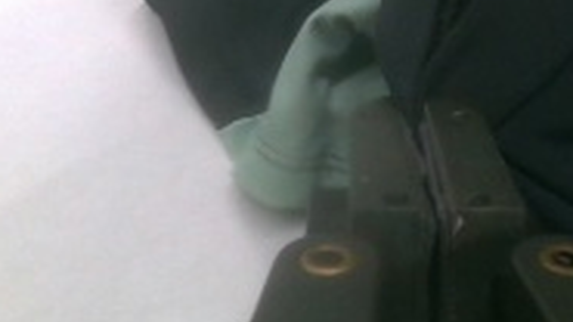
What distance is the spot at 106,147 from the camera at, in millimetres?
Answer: ~188 millimetres
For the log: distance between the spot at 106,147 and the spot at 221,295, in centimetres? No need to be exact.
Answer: ~5 centimetres
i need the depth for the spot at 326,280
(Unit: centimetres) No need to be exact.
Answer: ~7 centimetres
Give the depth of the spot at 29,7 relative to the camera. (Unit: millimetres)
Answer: ~205 millimetres
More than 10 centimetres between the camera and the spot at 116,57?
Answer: yep
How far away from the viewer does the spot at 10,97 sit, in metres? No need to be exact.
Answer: ~0.19 metres
